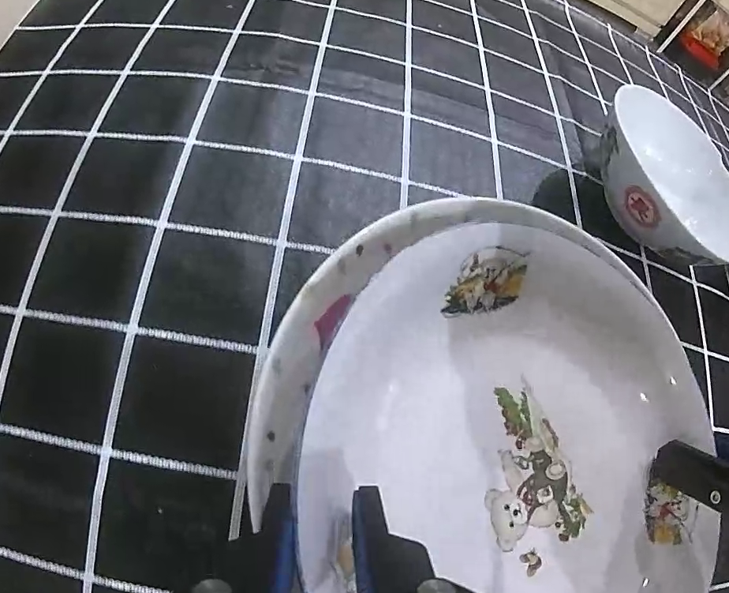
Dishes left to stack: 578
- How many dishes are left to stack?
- 578 dishes
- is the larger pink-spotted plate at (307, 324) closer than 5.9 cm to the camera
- No.
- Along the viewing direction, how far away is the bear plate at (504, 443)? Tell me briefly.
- About 15.7 cm.
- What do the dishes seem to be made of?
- Ceramic
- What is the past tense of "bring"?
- Brought
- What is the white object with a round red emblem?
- It is a bowl.
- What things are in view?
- Two stacked plates, a bowl, gripper jaws
